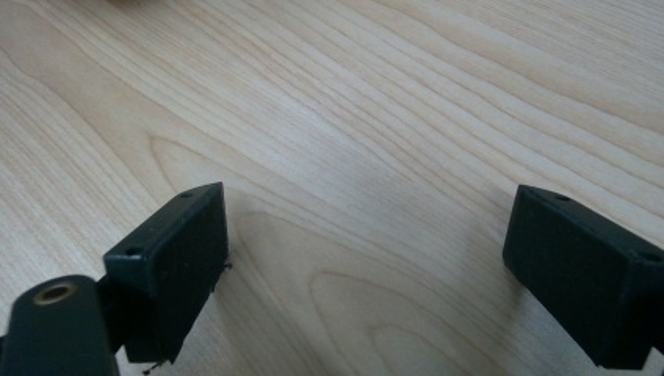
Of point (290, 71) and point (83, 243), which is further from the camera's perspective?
point (290, 71)

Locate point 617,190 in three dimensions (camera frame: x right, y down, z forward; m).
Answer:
(0.094, 0.001, 0.111)

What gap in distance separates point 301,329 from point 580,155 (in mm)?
110

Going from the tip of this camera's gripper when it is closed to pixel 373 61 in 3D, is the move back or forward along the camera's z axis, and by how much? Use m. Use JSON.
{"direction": "forward", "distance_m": 0.025}

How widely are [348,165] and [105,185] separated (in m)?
0.08

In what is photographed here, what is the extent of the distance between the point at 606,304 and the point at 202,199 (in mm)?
84

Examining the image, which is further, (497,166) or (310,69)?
(310,69)

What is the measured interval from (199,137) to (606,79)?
0.519ft

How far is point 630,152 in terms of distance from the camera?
118 mm

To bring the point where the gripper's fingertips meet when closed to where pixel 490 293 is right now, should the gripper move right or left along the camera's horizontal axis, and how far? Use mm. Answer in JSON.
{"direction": "right", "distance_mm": 37}

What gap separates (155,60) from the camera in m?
0.14

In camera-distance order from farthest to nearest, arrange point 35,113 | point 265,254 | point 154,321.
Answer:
point 35,113, point 265,254, point 154,321

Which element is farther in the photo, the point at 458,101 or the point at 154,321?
the point at 458,101

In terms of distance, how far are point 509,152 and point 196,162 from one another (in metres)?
0.11

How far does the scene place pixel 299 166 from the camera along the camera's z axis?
116 mm

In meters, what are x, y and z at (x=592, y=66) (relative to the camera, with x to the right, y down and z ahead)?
(0.105, -0.049, 0.136)

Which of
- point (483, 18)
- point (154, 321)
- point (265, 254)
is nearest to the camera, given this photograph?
point (154, 321)

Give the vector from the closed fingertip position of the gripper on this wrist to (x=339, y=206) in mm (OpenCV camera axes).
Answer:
(-6, -1, -3)

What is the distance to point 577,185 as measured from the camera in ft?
0.37

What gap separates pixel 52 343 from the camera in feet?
0.15

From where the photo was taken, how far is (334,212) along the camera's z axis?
10.9cm

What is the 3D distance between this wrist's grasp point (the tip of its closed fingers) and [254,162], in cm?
3.9

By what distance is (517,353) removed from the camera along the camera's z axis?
0.297 feet

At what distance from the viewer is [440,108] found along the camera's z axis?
0.13 metres

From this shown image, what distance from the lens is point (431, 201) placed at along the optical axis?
110 millimetres

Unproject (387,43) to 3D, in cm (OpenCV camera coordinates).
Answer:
(2.4, -6.1, 14.2)

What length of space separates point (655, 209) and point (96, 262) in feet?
0.58
